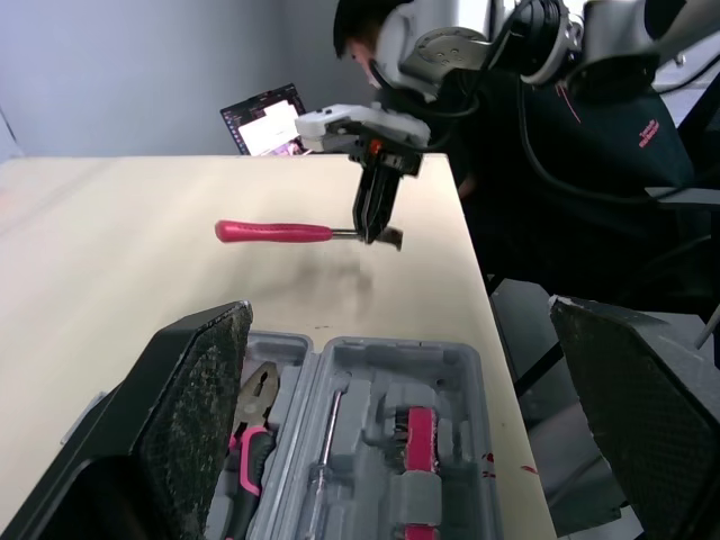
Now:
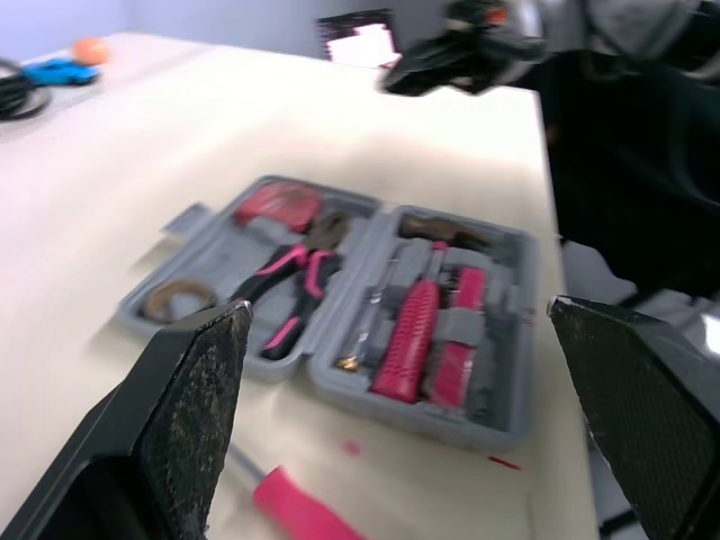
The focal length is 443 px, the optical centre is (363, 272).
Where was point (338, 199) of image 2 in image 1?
[262, 345]
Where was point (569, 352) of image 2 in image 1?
on the gripper
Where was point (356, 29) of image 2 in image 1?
[263, 110]
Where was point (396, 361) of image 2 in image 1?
out of view
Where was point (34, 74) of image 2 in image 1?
out of view
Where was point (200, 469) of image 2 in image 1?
on the gripper
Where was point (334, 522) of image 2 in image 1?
out of view
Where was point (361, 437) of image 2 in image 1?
out of view
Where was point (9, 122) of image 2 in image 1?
out of view
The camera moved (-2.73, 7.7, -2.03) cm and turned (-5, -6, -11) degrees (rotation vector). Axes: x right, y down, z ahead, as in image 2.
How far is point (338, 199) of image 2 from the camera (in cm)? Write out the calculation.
In image 1: (262, 345)
Lens distortion: small
With the camera's turn undone = (262, 345) rotated by (5, 6, 11) degrees = (302, 289)
Shift in y = 289 - 199 = 90 px
Pixels from centre = 289 - 272 = 17 px
Depth = (focal length * move down - pixels from centre * move ahead) / shift = (443 * 7.7 - 17 * (-2.03)) / 90 = (3411.1 - (-34.51)) / 90 = 3445.61 / 90 = 38.3 cm
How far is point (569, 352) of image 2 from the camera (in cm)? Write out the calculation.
In image 1: it moves with the camera, so can't triangulate
Depth ~ 9.5 cm
